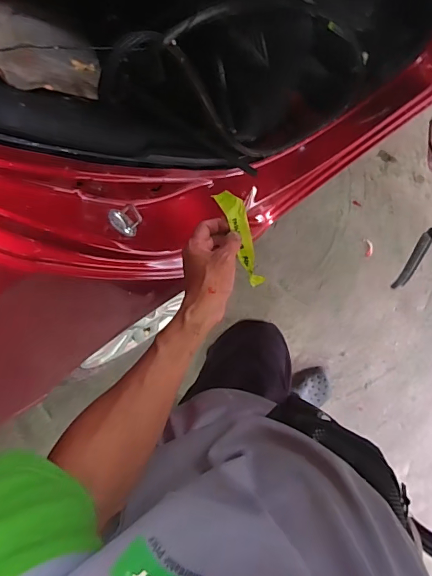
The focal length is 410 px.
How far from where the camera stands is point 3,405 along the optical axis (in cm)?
136.0

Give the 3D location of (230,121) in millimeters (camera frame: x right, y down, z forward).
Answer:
(32, -358, 837)

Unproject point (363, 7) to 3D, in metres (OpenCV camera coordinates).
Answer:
(0.410, -0.784, 1.028)

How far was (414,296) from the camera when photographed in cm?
129.8

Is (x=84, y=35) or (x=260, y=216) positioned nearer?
(x=84, y=35)

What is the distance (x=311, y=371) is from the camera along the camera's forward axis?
1301 mm

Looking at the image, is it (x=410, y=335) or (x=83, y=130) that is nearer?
(x=83, y=130)

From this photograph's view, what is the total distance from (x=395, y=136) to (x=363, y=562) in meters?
1.317

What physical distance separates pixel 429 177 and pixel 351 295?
1.606ft

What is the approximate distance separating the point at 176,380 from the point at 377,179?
1140 millimetres

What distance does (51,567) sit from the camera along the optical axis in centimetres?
23.0

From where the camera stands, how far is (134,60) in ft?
2.053

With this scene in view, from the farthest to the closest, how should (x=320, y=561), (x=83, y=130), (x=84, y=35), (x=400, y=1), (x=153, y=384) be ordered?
(x=400, y=1)
(x=84, y=35)
(x=83, y=130)
(x=153, y=384)
(x=320, y=561)

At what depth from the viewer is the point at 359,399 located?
1.322 meters

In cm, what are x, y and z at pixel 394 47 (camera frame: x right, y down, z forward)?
(49.2, -66.5, 102.2)

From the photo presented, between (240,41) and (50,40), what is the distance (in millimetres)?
369

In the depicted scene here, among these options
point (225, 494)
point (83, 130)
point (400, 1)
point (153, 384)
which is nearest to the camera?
point (225, 494)

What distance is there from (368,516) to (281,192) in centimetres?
77.9

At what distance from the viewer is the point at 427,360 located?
4.228ft

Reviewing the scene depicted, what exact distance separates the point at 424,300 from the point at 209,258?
3.430ft

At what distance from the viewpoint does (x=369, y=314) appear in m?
1.318

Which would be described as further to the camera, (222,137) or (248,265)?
(222,137)

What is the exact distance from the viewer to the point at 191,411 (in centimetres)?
55.6
